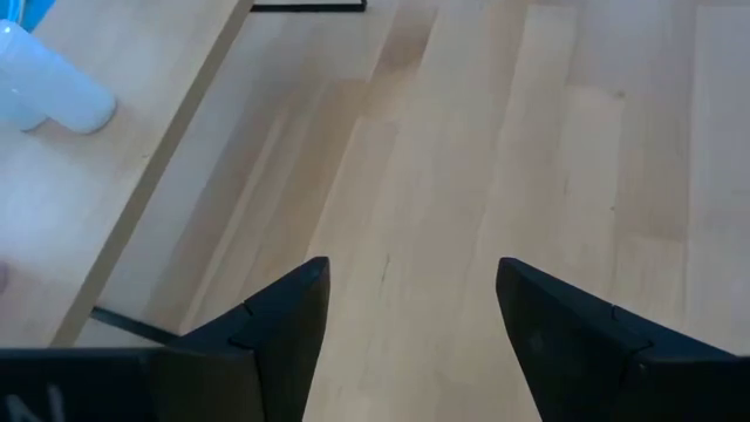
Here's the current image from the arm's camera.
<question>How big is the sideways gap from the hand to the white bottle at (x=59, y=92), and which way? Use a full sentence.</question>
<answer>The lateral shift required before the jaws line up with the white bottle at (x=59, y=92) is 7.7 in to the left.</answer>
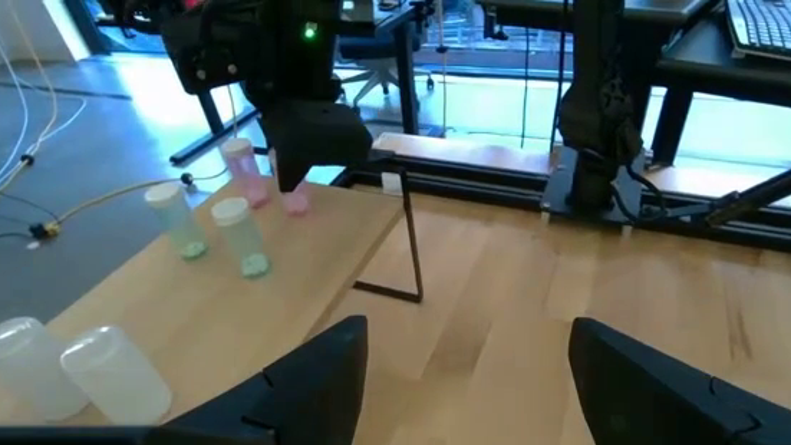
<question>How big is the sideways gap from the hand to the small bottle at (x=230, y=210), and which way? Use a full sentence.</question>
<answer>The lateral shift required before the jaws line up with the small bottle at (x=230, y=210) is 6.1 in to the left.</answer>
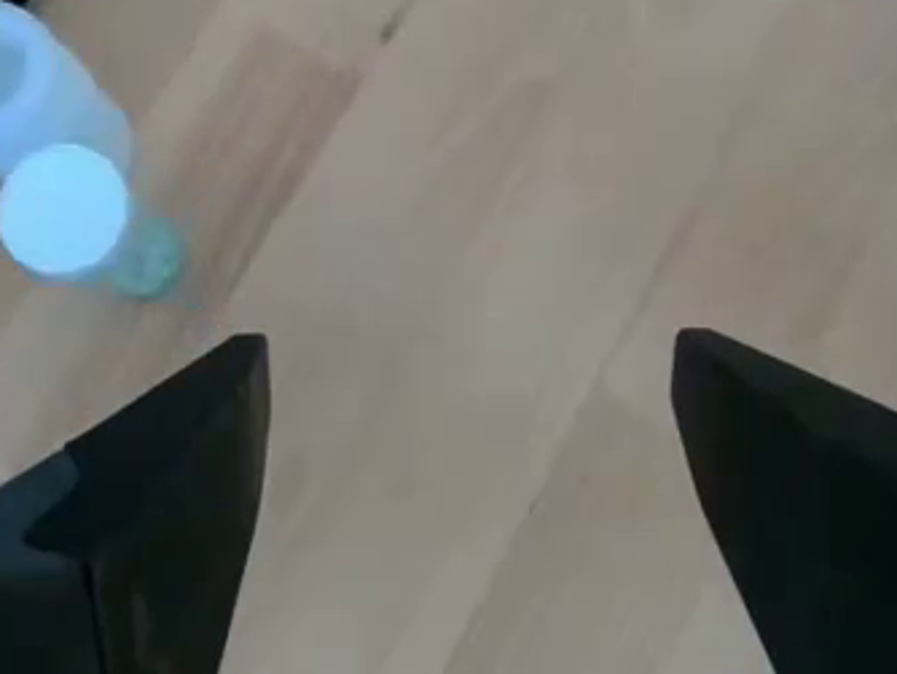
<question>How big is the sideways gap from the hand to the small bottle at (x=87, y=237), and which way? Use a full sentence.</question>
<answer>The lateral shift required before the jaws line up with the small bottle at (x=87, y=237) is 2.9 in to the left.</answer>
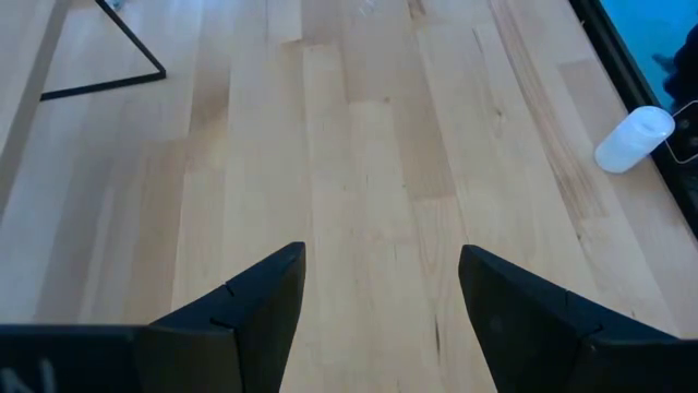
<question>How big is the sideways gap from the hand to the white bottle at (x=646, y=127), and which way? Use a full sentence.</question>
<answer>The lateral shift required before the jaws line up with the white bottle at (x=646, y=127) is 8.9 in to the right.</answer>
